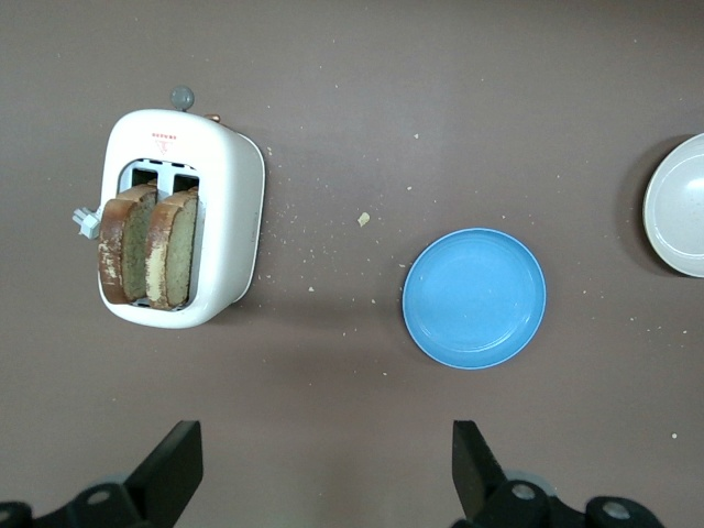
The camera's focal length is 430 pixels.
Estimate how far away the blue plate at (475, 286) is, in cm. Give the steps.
True span ≈ 19.7 cm
Edges: (403, 298), (545, 298)
Span in the image = 545 - 403 = 142 px
Depth = focal length * true span / span in the image = 430 * 19.7 / 142 = 59.7 cm
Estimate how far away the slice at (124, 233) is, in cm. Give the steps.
True span ≈ 10.5 cm
Edges: (117, 302), (130, 189)
Span in the image = sqrt((130 - 117)^2 + (302 - 189)^2) = 114 px
Depth = focal length * true span / span in the image = 430 * 10.5 / 114 = 39.6 cm
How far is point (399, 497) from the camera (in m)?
0.652
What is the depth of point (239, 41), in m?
0.550
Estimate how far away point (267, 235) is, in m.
0.589
